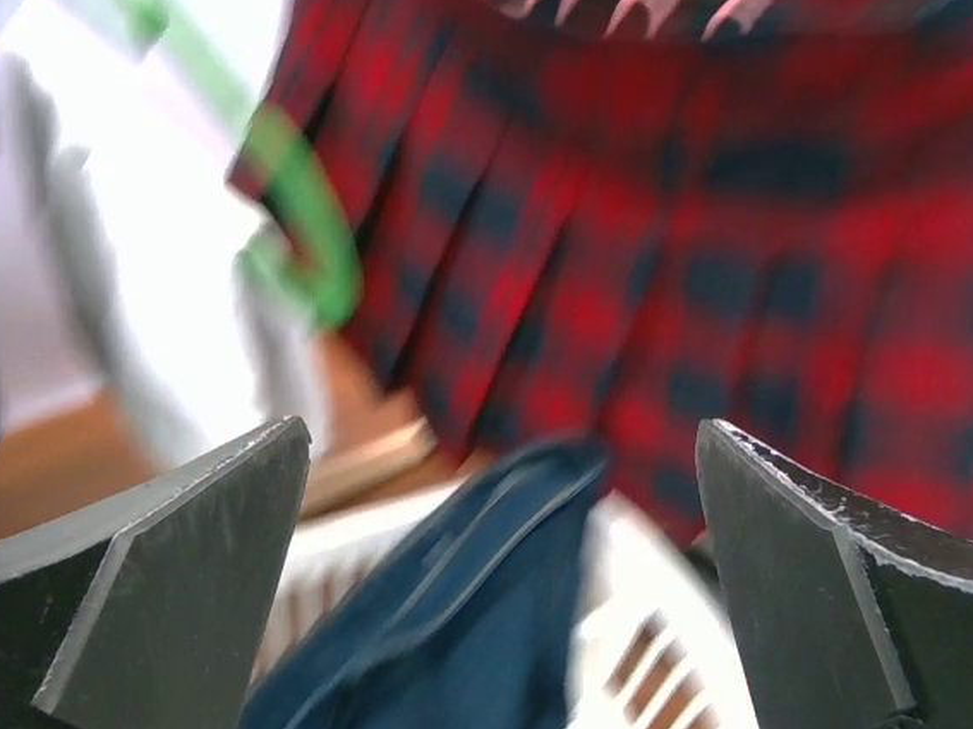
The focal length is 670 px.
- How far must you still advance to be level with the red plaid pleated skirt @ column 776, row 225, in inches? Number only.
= 8.2
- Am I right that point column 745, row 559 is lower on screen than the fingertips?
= yes
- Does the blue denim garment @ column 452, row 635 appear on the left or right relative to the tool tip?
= left
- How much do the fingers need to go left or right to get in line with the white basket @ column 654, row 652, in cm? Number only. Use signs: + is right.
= +8.8
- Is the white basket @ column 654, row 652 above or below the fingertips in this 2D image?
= below
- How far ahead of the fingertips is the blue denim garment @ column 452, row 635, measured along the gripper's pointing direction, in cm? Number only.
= 5.0
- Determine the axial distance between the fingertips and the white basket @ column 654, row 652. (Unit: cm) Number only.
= 5.3
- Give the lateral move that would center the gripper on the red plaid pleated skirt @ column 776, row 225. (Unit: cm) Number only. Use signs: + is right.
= +14.3
